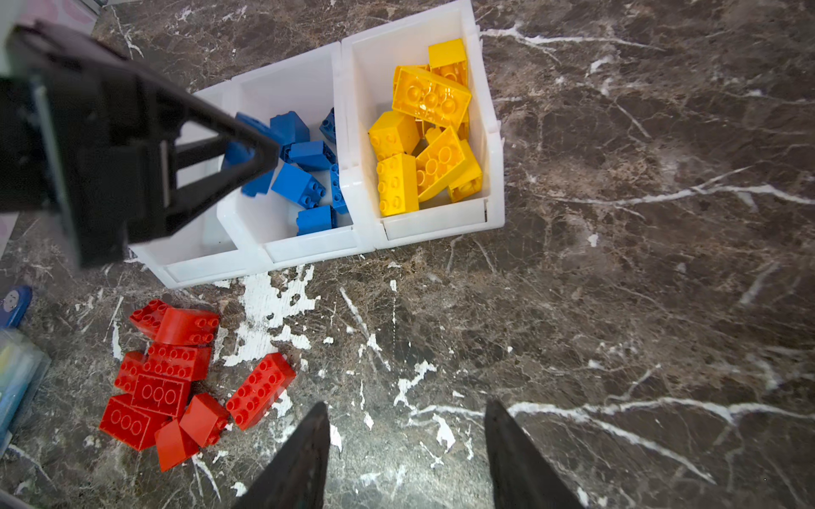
A gripper closing on the long red lego at <273, 375> needs an opening of about 3.3 centimeters.
In this image, the depth of the long red lego at <273, 375> is roughly 27.5 centimeters.
